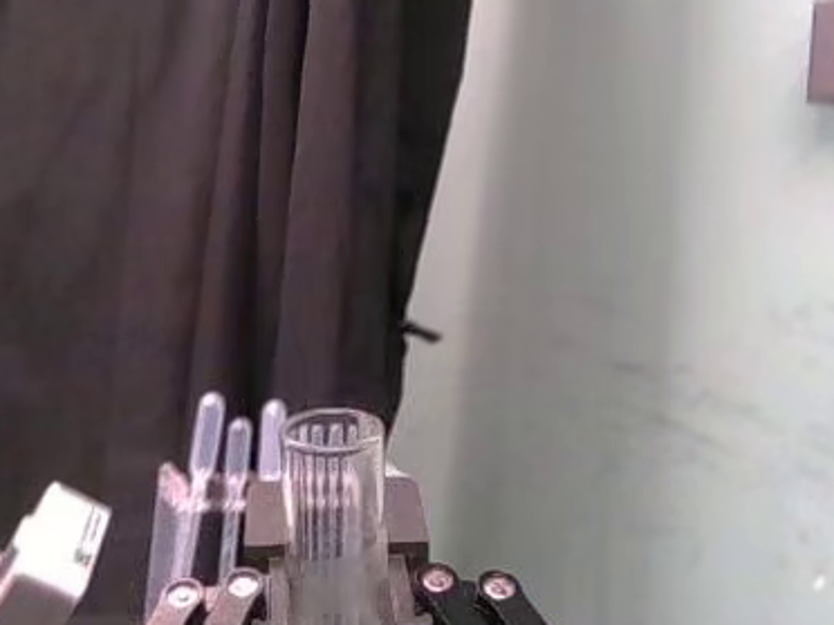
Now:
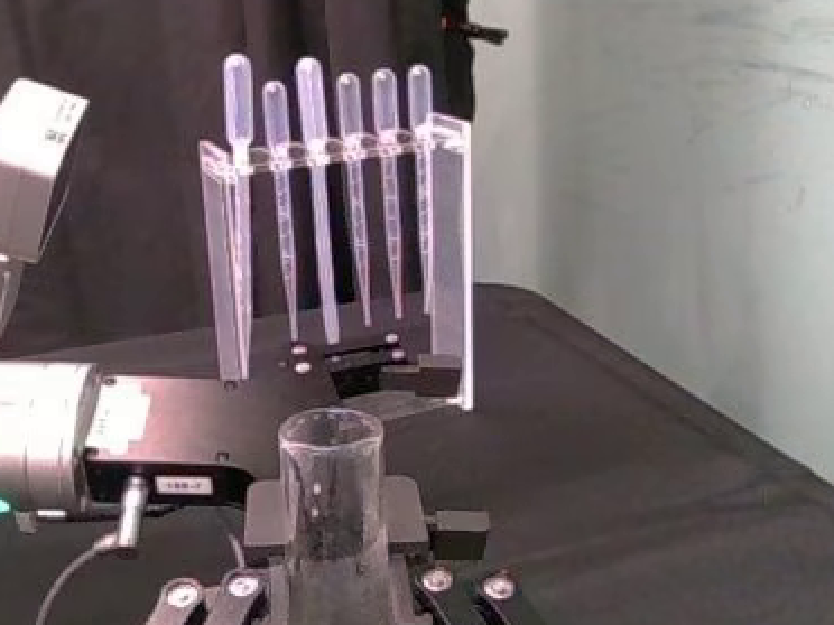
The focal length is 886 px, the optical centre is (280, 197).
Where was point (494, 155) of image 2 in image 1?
[410, 440]
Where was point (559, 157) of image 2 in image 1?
[473, 459]
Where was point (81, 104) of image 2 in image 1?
[107, 514]
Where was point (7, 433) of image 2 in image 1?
out of view
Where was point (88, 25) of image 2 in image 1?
[47, 264]
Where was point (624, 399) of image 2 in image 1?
out of view
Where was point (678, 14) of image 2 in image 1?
[597, 356]
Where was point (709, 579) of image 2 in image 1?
out of view
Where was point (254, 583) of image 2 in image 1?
on the gripper
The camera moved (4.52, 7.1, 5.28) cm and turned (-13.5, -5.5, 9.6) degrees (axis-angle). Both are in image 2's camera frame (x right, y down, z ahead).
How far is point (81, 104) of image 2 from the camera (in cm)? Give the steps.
Match in image 1: (107, 514)
Lens distortion: small
Corrected for the turn = (107, 514) rotated by (13.5, 5.5, -9.6) degrees = (236, 307)
Disparity in y = 307 - 104 = 203 px
Pixels from centre = 307 - 197 = 110 px
Depth = (focal length * move down - pixels from centre * move ahead) / disparity = (886 * 7.1 - 110 * 5.28) / 203 = (6290.6 - 580.8) / 203 = 5709.8 / 203 = 28.1 cm
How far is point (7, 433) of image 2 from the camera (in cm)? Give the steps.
Match in image 1: out of view, so can't triangulate
Estimated depth: about 32.6 cm
